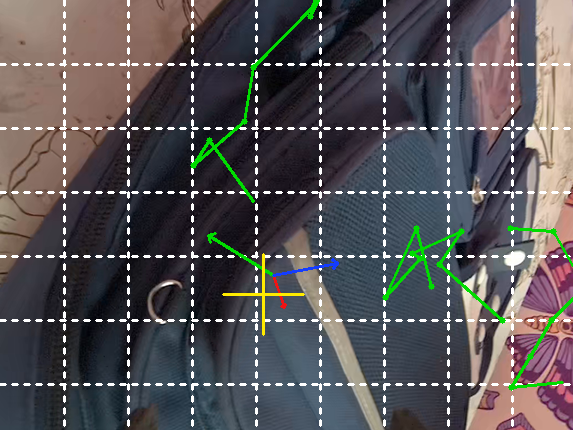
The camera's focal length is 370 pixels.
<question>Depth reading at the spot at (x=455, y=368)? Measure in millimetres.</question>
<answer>236 mm</answer>
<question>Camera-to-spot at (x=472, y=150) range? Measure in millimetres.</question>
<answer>227 mm</answer>
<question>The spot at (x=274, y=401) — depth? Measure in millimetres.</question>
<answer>132 mm</answer>
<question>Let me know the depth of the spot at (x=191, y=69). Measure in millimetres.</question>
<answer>135 mm</answer>
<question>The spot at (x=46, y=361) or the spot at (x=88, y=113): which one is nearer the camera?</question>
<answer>The spot at (x=46, y=361)</answer>
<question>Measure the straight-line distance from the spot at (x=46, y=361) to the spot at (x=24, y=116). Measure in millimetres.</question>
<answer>85 mm</answer>
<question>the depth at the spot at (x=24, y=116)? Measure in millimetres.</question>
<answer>138 mm</answer>
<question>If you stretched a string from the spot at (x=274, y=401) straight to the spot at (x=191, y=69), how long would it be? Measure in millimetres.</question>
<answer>115 mm</answer>
